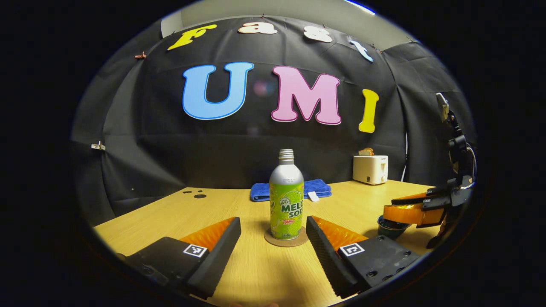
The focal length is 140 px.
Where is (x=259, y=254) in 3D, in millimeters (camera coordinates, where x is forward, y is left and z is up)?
(170, 21, -188)

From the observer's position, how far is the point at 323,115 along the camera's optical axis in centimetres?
56.9

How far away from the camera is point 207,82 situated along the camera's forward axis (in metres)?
0.466

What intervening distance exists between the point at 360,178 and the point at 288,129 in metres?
0.491

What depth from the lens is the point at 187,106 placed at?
1.543ft

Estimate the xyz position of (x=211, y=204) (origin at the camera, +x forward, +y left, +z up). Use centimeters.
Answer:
(39.9, 20.6, -18.9)

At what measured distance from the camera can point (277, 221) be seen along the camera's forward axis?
218mm

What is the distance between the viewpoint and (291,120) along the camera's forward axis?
0.549 m

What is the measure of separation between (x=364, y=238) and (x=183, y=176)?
691mm

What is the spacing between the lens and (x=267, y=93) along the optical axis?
51.9 cm

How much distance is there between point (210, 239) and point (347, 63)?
3.268 feet

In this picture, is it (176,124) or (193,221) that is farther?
(176,124)

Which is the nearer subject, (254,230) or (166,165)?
(254,230)

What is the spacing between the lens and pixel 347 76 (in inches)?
22.18

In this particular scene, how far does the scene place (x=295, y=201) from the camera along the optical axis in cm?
21.4

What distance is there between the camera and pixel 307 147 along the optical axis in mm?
594

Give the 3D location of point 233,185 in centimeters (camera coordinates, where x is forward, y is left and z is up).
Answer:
(58.1, 17.5, -15.2)

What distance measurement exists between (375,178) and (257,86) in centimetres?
72.5

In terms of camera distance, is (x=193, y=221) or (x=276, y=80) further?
(x=276, y=80)

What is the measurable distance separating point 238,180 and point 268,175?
0.135 meters

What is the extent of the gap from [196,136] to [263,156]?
12.25 inches
